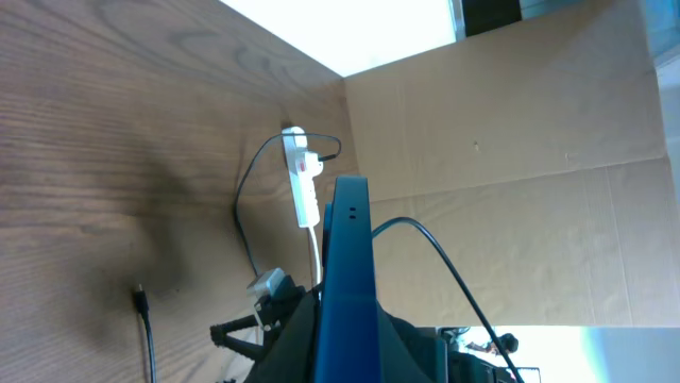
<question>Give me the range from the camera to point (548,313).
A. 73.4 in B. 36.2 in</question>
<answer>B</answer>
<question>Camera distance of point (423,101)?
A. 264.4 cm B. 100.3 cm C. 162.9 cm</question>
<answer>B</answer>
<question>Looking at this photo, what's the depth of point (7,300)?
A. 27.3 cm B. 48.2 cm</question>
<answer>A</answer>
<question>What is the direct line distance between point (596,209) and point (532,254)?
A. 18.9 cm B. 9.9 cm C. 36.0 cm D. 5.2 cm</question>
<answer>A</answer>
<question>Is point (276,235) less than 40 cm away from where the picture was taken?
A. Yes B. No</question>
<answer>B</answer>
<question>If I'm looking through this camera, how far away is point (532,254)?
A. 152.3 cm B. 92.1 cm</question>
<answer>B</answer>
